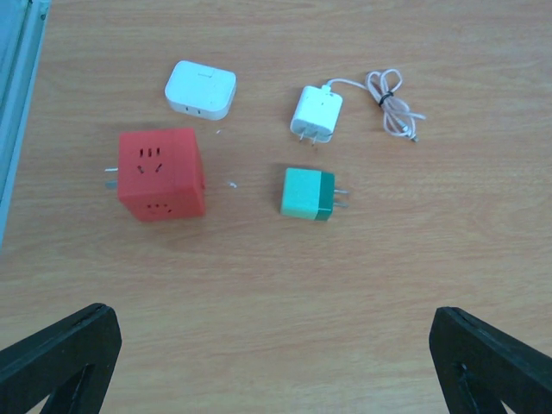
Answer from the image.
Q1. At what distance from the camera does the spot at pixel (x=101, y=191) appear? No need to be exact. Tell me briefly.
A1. Measured from the camera, the spot at pixel (x=101, y=191) is 31 cm away.

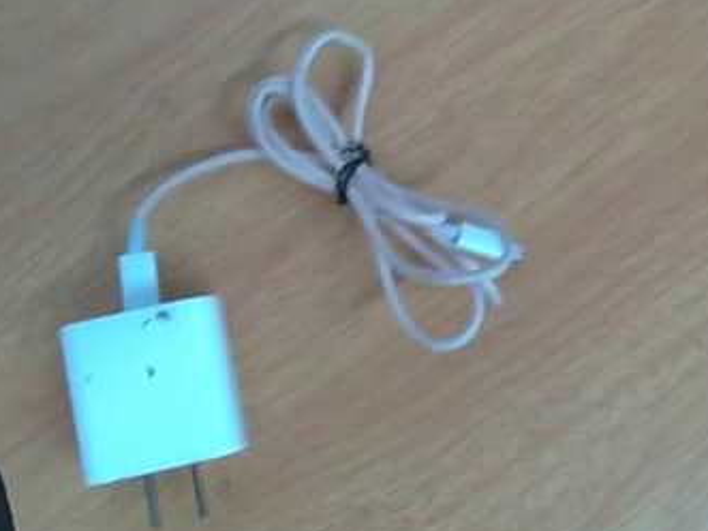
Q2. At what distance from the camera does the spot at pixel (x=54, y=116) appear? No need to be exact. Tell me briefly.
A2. Measured from the camera, the spot at pixel (x=54, y=116) is 26 cm away.

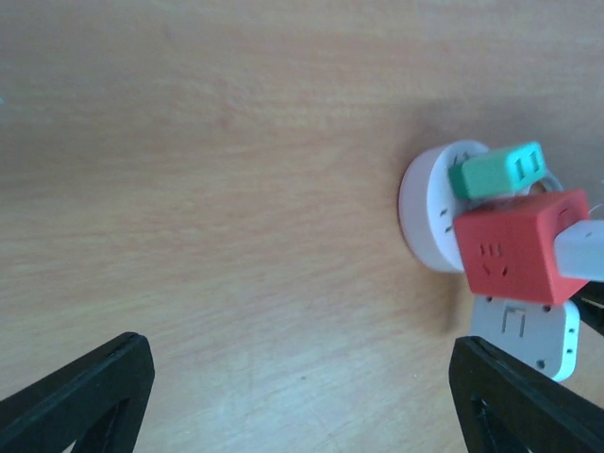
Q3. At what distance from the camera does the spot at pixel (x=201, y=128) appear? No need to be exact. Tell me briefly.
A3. Measured from the camera, the spot at pixel (x=201, y=128) is 21 cm away.

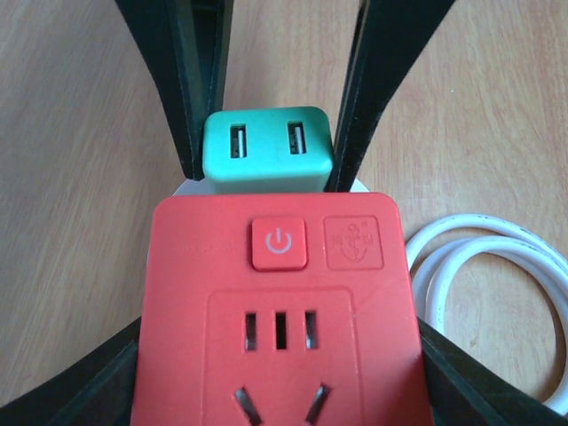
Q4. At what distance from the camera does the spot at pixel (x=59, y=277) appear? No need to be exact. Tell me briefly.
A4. Measured from the camera, the spot at pixel (x=59, y=277) is 16 cm away.

